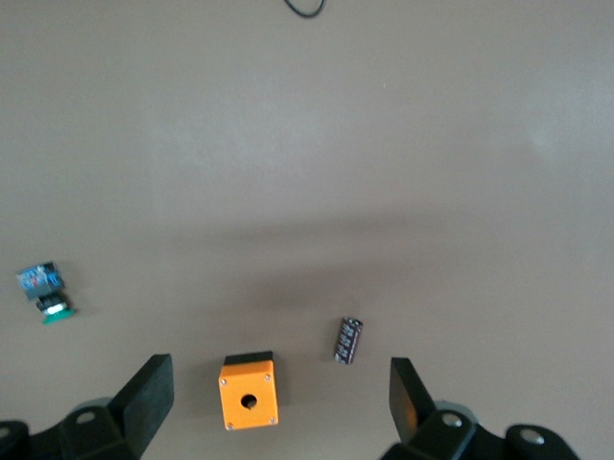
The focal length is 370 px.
How far away does pixel (481,236) sit from the point where this was shot? Round it. Answer: 56 cm
What's the spatial distance between pixel (219,121) and pixel (487,325)? Round it. Answer: 51 cm
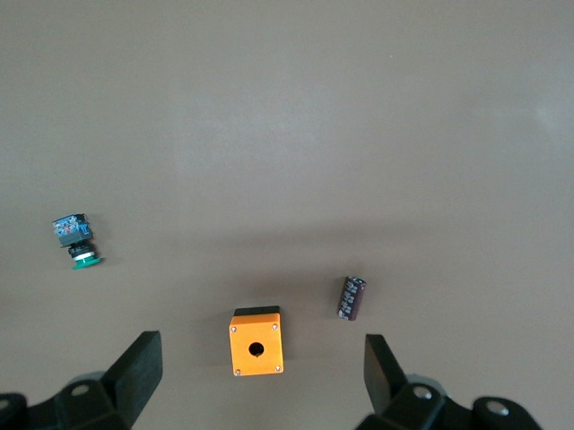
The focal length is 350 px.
How far away does pixel (245,188) sit from the point where this was shot? Round it. Answer: 53 cm
What's the spatial distance between pixel (30,277) and pixel (399,172)? Round it. Answer: 60 cm
